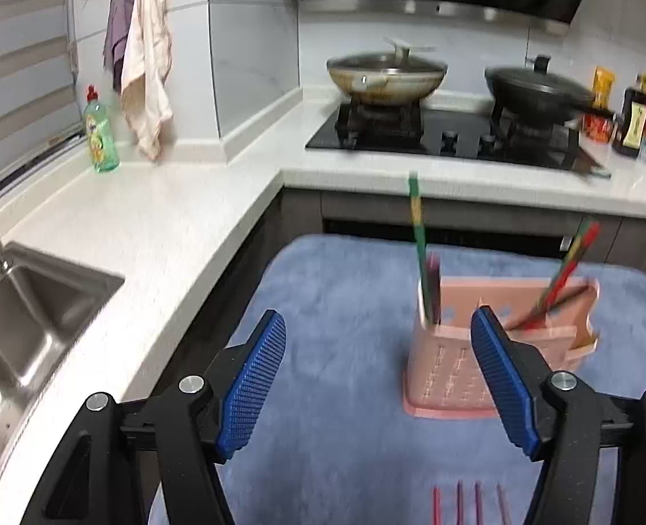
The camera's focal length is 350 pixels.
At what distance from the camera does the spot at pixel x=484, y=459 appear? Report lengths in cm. 29.3 cm
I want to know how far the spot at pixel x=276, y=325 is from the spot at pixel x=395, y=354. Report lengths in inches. 12.8 in
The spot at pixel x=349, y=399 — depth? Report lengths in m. 0.369 m
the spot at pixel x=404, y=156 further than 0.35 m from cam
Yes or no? yes
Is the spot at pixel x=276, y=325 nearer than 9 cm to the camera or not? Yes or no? no
